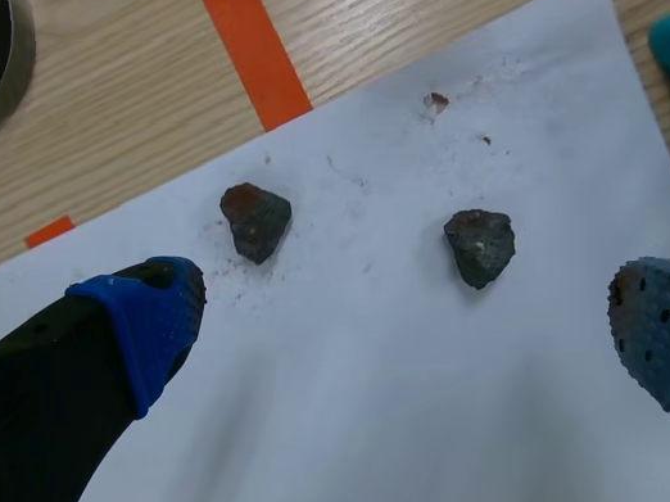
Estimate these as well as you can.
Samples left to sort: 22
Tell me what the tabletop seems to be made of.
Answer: Light-coloured wood
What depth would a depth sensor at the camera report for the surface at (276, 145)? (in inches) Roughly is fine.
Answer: 8 inches
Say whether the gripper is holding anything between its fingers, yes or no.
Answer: No, nothing
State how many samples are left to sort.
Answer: There are 22 samples left to sort.
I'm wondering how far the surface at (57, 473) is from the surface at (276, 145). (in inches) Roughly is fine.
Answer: 6 inches
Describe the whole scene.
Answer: Two dark, rough stone-like lumps sit apart on a white sheet, with small reddish-brown crumbs scattered around them. The sheet lies on a light wood-grain surface marked with orange strips. Gripper fingers with blue, textured tips reach in from the left and right edges.
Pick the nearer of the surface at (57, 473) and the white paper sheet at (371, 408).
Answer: The surface at (57, 473)
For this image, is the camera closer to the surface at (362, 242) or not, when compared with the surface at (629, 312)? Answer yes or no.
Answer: No
